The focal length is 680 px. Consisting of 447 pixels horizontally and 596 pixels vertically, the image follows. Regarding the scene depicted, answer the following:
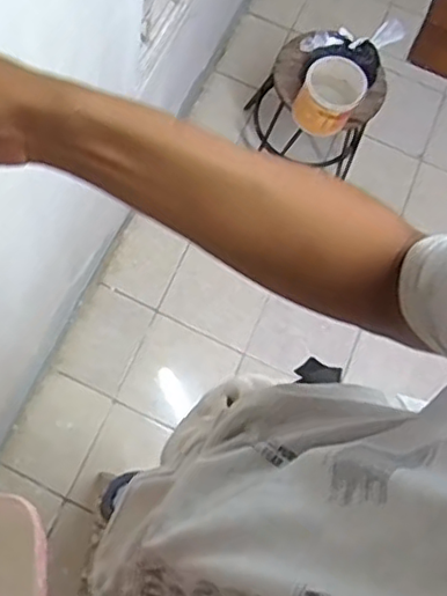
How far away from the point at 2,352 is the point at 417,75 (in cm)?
180.4

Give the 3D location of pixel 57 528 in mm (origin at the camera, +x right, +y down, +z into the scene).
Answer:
(-459, 622, 1924)

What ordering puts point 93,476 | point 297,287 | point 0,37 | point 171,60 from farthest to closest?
point 93,476, point 171,60, point 0,37, point 297,287

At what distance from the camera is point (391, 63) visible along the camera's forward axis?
2488mm

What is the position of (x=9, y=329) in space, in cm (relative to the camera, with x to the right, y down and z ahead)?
(-44.4, 6.5, 139.2)

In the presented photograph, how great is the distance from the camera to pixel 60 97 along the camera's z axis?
1.097ft

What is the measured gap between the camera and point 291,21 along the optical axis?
2631 millimetres

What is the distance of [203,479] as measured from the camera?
482 millimetres

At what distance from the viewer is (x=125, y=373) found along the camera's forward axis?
2.066 metres

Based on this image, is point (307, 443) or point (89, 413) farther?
point (89, 413)

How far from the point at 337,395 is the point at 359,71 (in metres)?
1.438

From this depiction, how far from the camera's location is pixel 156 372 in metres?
2.115

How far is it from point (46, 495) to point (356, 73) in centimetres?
143.1

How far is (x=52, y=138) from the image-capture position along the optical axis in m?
0.348

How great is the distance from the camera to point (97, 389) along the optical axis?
6.663ft

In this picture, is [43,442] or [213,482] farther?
[43,442]

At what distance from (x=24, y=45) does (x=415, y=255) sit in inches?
37.09

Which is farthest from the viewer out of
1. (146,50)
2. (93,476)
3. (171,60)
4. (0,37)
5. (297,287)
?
(93,476)

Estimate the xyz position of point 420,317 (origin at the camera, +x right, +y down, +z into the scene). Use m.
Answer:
(0.110, 0.009, 0.410)

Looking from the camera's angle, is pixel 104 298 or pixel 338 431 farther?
pixel 104 298

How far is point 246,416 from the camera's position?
1.698ft

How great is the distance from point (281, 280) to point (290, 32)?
2.392m

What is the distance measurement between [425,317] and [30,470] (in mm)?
1770
